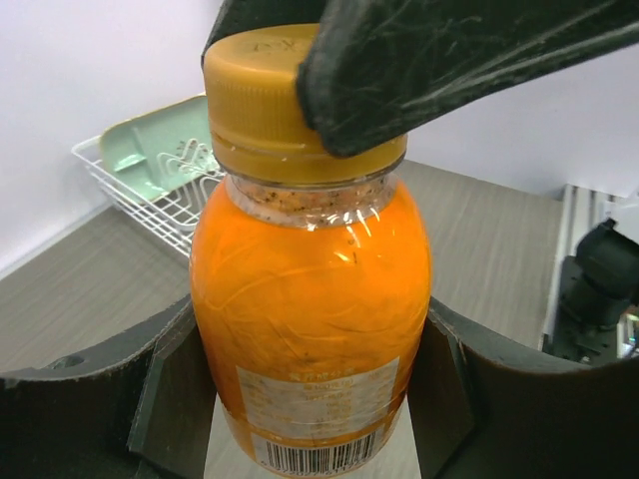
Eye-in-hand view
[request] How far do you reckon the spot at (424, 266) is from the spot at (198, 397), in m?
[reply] 0.068 m
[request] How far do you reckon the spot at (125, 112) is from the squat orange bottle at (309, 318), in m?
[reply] 0.751 m
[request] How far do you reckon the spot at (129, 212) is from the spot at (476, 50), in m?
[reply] 0.685 m
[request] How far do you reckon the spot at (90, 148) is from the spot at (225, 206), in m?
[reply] 0.674 m
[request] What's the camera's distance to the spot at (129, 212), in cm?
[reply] 65.1 cm
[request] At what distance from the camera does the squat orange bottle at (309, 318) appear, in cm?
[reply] 8.1 cm
